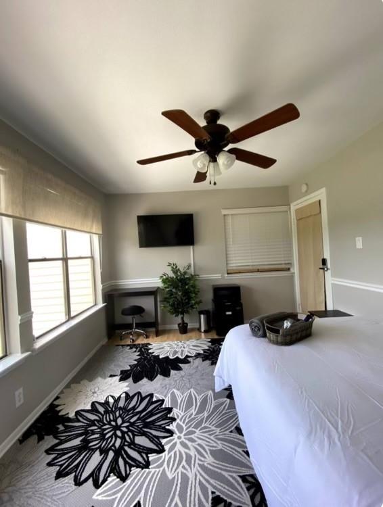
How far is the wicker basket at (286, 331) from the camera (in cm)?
142.9
